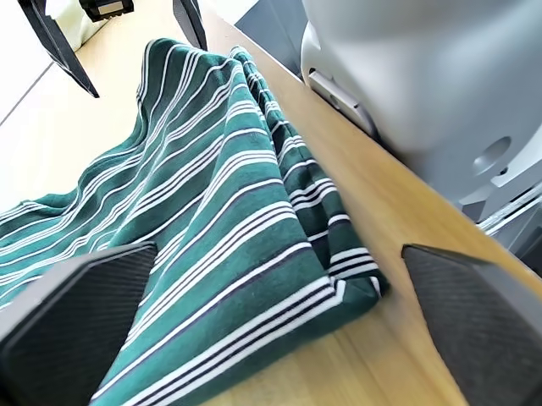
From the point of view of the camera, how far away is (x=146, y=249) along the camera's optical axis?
82 mm

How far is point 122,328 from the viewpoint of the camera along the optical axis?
2.83 inches

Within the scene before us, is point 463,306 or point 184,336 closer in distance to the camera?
point 463,306

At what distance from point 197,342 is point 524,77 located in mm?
152

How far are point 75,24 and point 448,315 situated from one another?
28.92 inches

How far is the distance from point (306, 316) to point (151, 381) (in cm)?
5.5

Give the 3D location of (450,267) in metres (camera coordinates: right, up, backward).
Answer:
(0.041, -0.011, -0.061)

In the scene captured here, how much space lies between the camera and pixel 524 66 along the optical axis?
0.296 ft

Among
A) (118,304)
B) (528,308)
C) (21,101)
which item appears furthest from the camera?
(21,101)

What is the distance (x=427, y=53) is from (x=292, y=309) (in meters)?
0.094

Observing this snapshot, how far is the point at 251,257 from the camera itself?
8.8 centimetres

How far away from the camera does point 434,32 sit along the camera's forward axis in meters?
0.080

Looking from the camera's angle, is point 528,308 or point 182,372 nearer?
point 528,308

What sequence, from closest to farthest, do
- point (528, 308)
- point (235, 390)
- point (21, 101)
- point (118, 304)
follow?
point (528, 308) < point (118, 304) < point (235, 390) < point (21, 101)

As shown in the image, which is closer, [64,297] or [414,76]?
[64,297]

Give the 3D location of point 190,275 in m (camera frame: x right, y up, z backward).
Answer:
(-0.032, -0.021, -0.097)

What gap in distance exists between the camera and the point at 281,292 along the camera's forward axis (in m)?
0.076

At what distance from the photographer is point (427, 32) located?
0.266 ft

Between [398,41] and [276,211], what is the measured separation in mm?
71

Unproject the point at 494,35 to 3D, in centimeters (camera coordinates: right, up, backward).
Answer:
(7.1, 6.0, -8.1)

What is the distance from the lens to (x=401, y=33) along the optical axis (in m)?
0.085

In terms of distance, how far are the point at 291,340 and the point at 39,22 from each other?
0.288m

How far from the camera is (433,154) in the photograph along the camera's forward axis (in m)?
0.111
